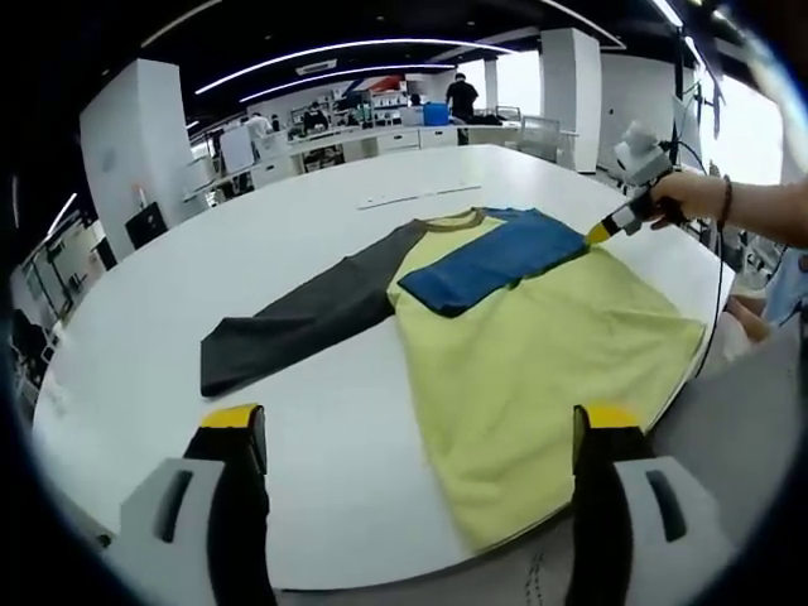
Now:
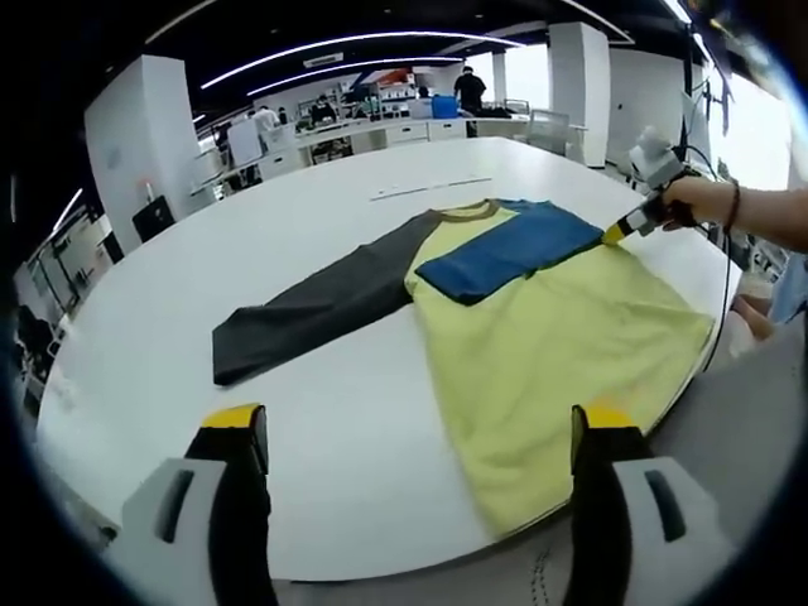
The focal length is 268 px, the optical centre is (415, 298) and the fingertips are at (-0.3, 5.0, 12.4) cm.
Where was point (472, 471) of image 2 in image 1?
[451, 487]
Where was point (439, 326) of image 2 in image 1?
[420, 339]
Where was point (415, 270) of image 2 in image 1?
[398, 282]
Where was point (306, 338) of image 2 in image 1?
[289, 352]
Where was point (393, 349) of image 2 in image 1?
[375, 362]
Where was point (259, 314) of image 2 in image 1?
[244, 326]
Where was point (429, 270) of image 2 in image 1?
[412, 282]
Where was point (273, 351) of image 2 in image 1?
[257, 364]
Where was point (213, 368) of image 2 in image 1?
[201, 379]
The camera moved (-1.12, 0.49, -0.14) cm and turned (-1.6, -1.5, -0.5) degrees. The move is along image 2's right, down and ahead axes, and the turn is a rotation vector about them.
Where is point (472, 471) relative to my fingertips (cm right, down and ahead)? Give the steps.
Same point in image 1: (451, 487)
Lens distortion: too large to triangulate
Depth by eye ≈ 15.1 cm
Right of the camera ≈ 3.9 cm
Down from the camera ≈ 11.7 cm
Offset = (right, down, depth) - fingertips = (3.9, 11.7, 15.1) - (-0.3, 5.0, 12.4) = (4.2, 6.7, 2.7) cm
Between the fingers? no
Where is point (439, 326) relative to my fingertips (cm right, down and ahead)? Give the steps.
Same point in image 1: (420, 339)
Lens distortion: small
Corrected for the turn = (420, 339) rotated by (1.6, 1.5, 0.5) degrees = (427, 331)
Disparity in x = 427 - 439 = -12 px
Pixels from centre = 427 - 415 = 12 px
Depth = (focal length · move right - pixels from centre · move ahead) / disparity = (268 · (-1.12) - 12 · (-0.14)) / (-12) = (-300.16 - (-1.68)) / (-12) = -298.48 / (-12) = 24.9 cm
Right of the camera = (x - centre x) · depth / focal length = (439 - 415) · 24.9 / 268 = 2.2 cm
Down from the camera = (y - centre y) · depth / focal length = (326 - 298) · 24.9 / 268 = 2.6 cm
Offset = (right, down, depth) - fingertips = (2.2, 2.6, 24.9) - (-0.3, 5.0, 12.4) = (2.5, -2.4, 12.5) cm
Between the fingers? no
